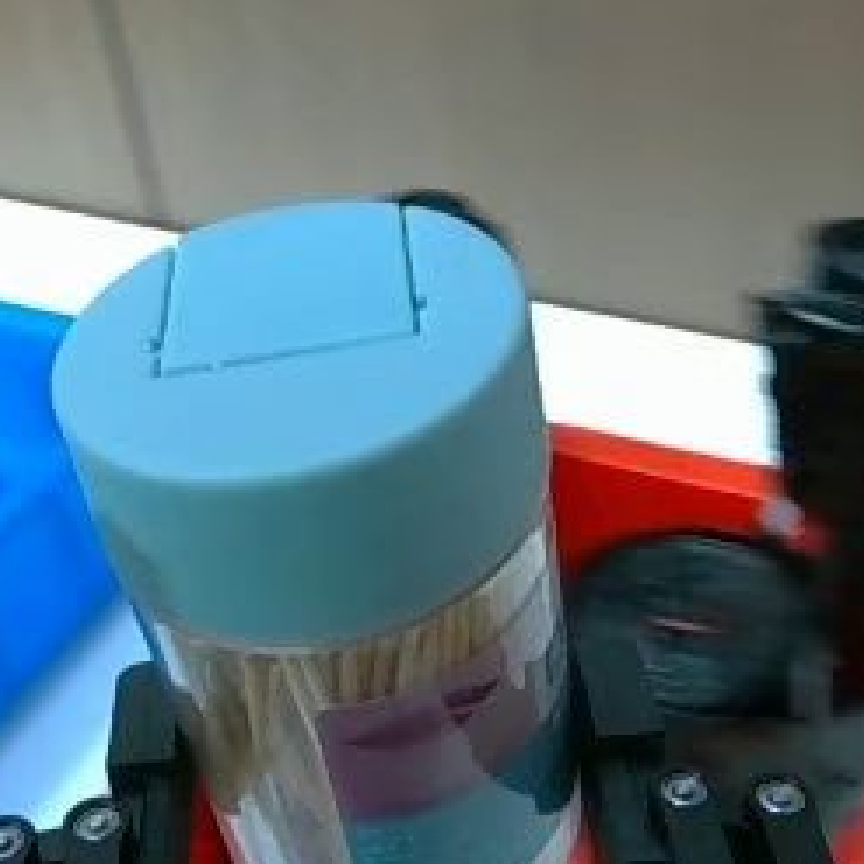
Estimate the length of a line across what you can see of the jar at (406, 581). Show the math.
Real span ≈ 4.0 cm
Edges: (140, 626), (554, 557)
Span in the image = √((554 - 140)² + (626 - 557)²) = 420 px
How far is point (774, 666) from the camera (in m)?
0.228
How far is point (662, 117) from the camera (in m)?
0.551
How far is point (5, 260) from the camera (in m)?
0.746
